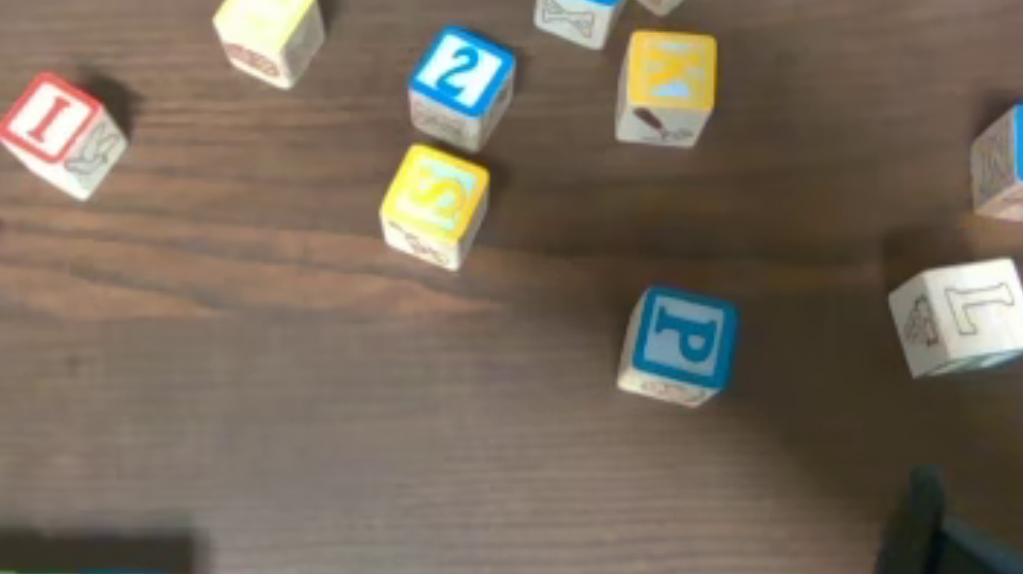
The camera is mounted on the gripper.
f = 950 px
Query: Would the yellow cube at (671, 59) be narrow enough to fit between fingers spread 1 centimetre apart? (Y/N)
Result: N
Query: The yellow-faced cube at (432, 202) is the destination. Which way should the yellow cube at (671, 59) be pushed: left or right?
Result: left
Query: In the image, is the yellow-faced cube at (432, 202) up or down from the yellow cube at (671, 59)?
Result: down
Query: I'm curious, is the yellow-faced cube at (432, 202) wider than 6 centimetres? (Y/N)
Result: N
